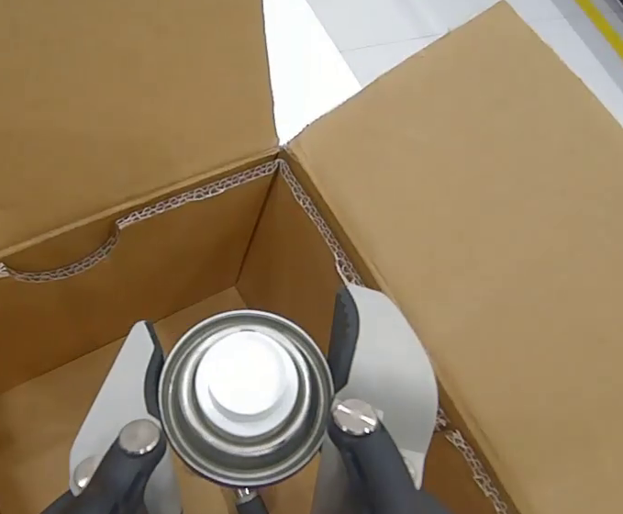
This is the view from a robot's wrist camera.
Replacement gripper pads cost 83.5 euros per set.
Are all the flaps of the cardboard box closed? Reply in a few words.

No, they are open.

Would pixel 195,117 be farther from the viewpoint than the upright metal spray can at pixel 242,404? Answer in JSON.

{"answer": true}

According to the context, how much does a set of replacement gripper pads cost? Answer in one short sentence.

A set of replacement gripper pads costs 83.5 euros.

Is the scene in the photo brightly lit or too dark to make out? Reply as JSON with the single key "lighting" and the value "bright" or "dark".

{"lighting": "bright"}

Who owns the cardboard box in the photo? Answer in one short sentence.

The photo can't tell us who owns the box.

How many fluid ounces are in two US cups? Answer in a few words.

16 fluid ounces

